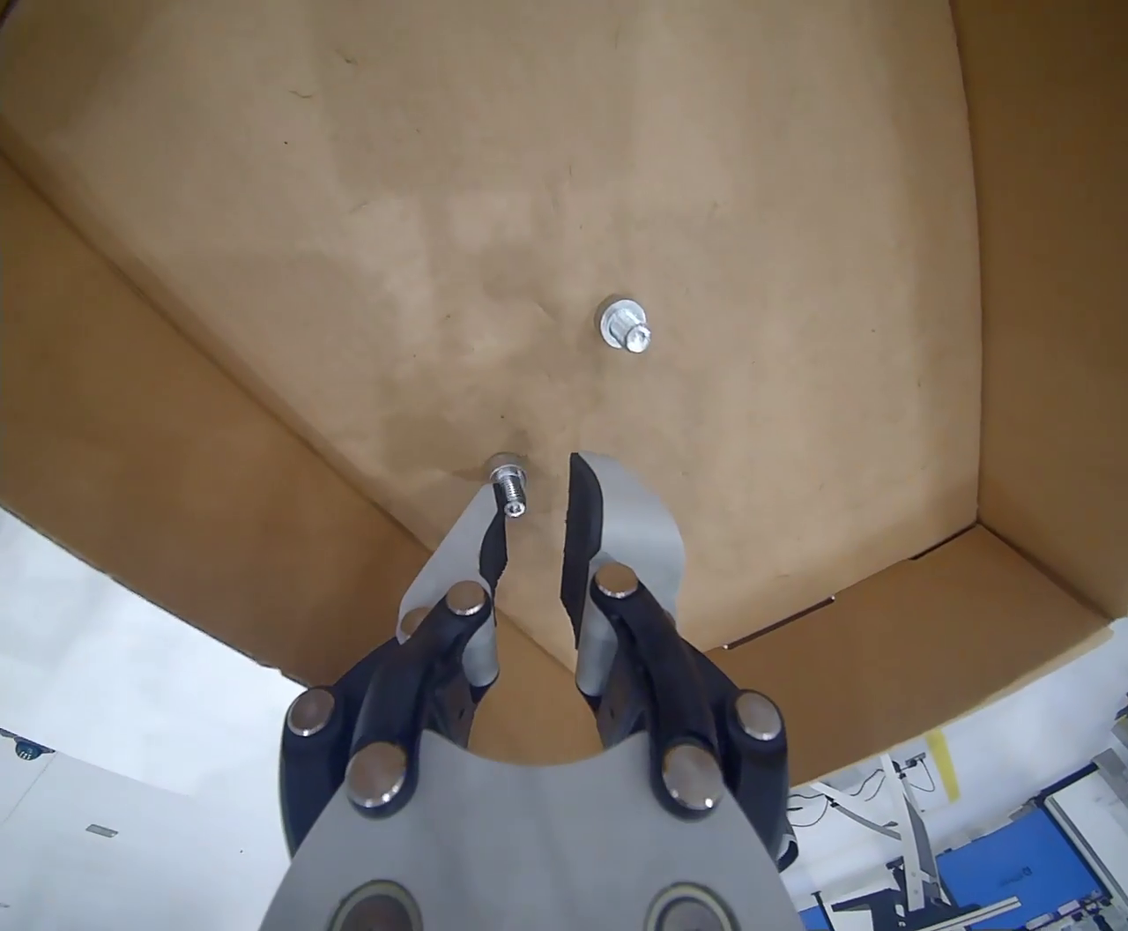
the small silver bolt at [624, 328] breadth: 1.4 centimetres.
